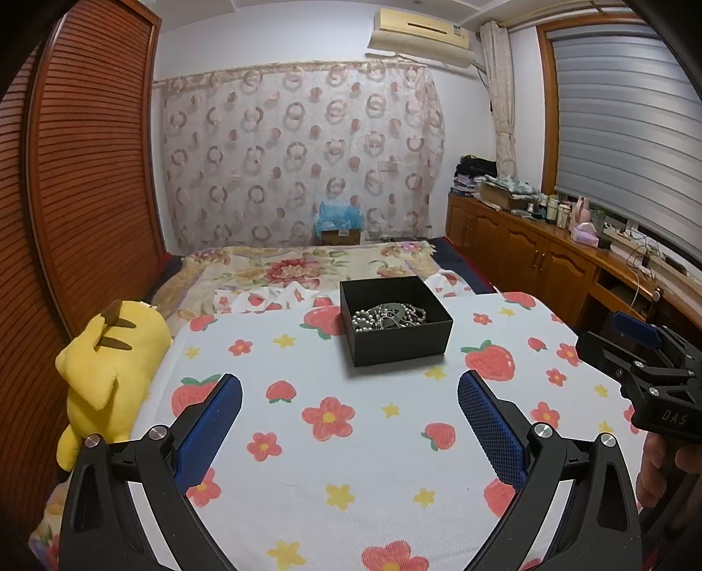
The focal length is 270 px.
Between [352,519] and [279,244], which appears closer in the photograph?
[352,519]

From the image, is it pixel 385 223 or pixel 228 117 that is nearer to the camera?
pixel 228 117

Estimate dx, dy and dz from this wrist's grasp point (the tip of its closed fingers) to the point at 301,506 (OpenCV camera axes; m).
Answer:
(-0.042, 0.143, 0.049)

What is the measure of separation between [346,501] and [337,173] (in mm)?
2132

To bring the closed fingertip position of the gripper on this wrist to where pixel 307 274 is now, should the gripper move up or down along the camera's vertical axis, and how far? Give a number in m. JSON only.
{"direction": "up", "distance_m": 0.147}

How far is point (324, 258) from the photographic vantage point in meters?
1.347

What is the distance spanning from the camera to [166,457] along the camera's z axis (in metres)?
0.054

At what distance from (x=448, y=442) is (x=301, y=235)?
2.088 m

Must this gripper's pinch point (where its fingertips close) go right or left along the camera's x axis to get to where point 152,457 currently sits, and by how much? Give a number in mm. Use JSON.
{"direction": "left", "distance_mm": 54}

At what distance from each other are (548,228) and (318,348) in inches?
62.47

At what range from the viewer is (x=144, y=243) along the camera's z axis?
0.918m

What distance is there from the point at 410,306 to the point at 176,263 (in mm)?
1190

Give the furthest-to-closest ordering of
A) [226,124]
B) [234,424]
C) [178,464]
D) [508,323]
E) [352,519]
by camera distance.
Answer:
[226,124] > [508,323] > [234,424] > [352,519] > [178,464]

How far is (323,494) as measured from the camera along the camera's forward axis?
19.1cm

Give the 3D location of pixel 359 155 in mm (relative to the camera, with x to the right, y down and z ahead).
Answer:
(68, -1131, 1915)

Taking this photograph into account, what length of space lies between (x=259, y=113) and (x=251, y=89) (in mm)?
228

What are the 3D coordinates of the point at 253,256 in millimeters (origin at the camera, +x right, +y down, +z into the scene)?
(-518, -227, 1359)

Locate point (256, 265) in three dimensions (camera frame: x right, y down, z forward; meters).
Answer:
(-0.473, -0.168, 1.291)

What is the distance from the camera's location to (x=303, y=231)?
2138 mm

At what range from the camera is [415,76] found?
1.591 meters

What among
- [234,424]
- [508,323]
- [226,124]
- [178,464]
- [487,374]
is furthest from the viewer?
[226,124]

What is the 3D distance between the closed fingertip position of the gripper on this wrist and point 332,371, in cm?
20.4

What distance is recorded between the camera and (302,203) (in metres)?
2.025

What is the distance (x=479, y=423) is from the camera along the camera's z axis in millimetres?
86

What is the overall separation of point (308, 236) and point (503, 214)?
58.94 inches

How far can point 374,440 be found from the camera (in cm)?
24.2

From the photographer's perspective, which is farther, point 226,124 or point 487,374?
point 226,124
